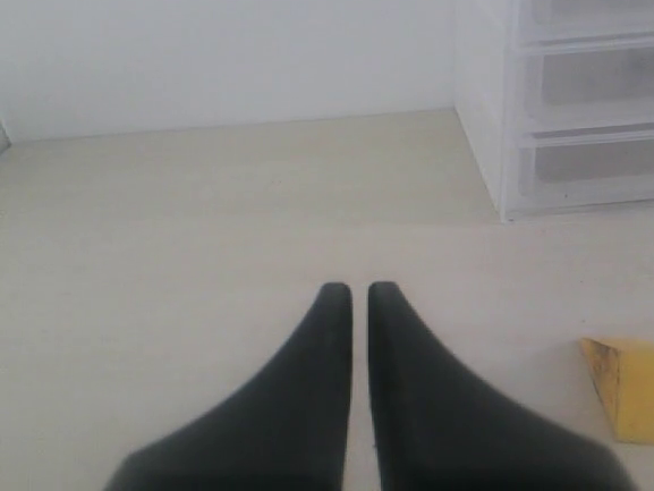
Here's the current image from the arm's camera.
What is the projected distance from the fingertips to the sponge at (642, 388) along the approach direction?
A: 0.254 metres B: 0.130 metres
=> B
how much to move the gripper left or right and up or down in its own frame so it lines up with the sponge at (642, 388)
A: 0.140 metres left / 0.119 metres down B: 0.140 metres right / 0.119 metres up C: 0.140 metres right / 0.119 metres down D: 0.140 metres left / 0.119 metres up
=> C
